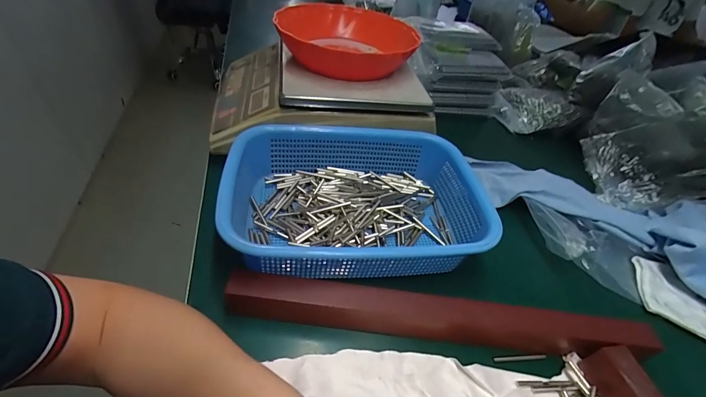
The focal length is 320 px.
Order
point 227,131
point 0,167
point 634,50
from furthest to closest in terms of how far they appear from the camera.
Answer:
point 0,167, point 634,50, point 227,131

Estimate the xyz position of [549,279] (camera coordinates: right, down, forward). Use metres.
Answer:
(0.251, 0.104, 0.416)

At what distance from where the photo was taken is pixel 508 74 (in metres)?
0.599

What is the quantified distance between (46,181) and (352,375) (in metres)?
1.718

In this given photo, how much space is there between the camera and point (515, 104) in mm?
645

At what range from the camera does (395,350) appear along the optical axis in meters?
0.299

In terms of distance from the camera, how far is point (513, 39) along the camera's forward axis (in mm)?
776

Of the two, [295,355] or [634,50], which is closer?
[295,355]

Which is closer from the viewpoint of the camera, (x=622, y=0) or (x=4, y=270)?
(x=4, y=270)

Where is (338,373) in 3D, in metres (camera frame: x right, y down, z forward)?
(-0.012, 0.151, 0.279)

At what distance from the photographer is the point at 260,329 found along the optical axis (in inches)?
11.59

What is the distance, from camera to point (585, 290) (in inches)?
15.56

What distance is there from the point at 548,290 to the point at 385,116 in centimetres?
30.7

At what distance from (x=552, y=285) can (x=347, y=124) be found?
1.093 feet

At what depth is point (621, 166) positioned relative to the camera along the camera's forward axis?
0.497 m

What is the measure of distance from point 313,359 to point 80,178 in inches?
62.31

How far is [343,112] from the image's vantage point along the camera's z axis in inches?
16.45

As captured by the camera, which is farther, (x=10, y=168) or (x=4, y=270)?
(x=10, y=168)

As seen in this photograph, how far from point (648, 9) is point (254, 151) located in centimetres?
236.5

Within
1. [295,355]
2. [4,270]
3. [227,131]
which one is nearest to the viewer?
[4,270]

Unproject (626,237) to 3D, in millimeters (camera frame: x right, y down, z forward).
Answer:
(353, 51, 419)

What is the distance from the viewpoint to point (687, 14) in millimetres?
1740

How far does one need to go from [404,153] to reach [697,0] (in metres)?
2.342
